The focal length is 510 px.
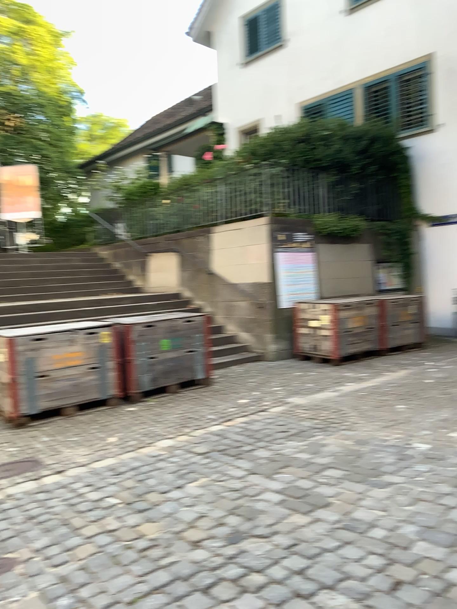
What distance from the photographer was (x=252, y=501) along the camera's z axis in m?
3.09

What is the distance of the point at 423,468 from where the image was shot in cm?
337

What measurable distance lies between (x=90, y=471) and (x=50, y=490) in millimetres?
379

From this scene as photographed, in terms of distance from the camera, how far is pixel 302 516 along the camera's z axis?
284cm

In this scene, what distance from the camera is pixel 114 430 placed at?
4938 mm

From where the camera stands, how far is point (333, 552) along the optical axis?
2434 mm

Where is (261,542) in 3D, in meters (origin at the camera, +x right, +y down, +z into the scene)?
(0.18, 1.25, 2.59)

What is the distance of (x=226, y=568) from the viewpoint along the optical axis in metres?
2.38

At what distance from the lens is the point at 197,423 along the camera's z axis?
16.3 ft

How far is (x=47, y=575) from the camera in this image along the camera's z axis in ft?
8.12

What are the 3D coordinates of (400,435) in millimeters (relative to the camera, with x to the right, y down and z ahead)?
(1398, 1116, 4109)

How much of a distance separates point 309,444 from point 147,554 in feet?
5.92

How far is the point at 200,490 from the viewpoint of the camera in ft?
11.0

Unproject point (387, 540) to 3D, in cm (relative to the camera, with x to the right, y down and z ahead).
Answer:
(79, 120, 250)
